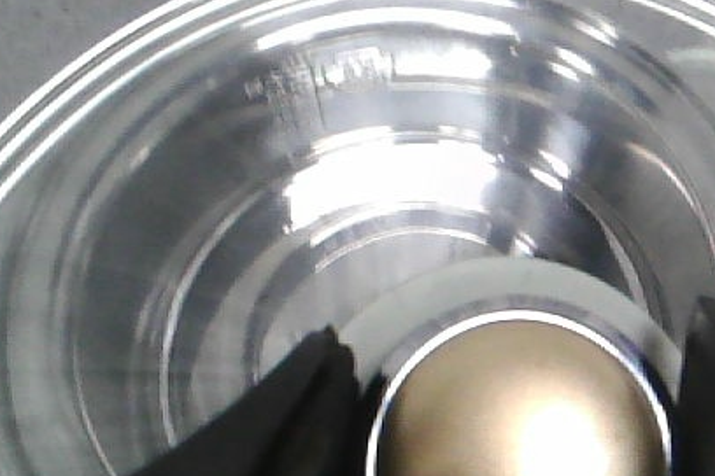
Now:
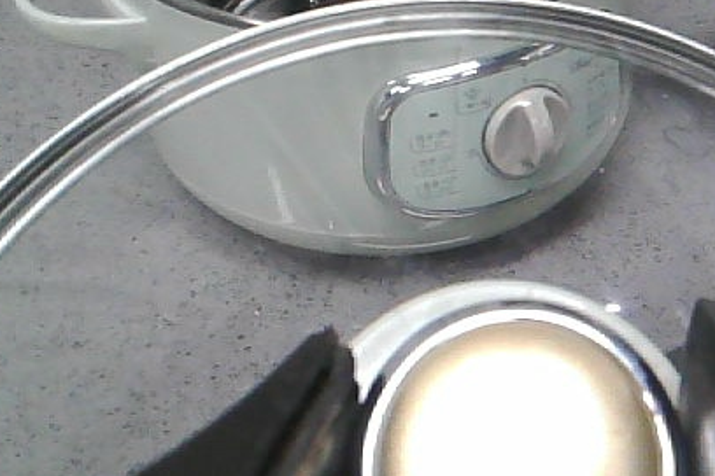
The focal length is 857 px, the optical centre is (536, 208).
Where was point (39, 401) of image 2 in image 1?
out of view
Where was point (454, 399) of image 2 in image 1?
moved
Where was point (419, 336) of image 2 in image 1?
moved
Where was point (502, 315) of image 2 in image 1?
moved
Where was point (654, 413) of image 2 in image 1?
moved
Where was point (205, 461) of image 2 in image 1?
on the gripper
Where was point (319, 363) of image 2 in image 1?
on the gripper
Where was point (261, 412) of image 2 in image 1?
on the gripper
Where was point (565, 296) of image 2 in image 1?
moved
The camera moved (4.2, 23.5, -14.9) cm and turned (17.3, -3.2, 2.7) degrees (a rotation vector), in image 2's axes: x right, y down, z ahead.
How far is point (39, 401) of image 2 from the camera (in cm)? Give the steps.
Same point in image 1: out of view, so can't triangulate
Depth by eye ~ 35.0 cm
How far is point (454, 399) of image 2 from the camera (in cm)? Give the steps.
Same point in image 1: it moved, so can't triangulate
Depth by eye ~ 11.1 cm
